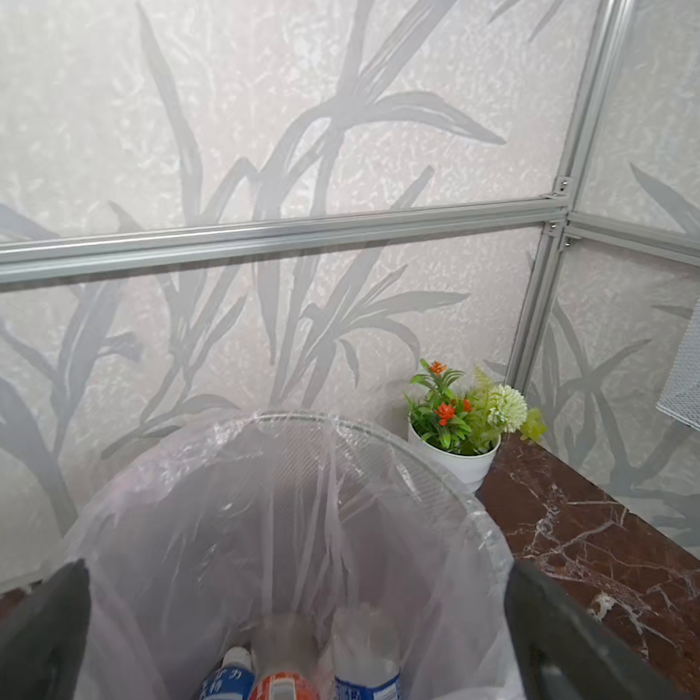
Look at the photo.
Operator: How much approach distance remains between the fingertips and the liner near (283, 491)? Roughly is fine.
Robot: 24 centimeters
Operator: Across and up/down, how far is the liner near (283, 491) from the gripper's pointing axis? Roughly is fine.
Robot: left by 1 centimeter and down by 21 centimeters
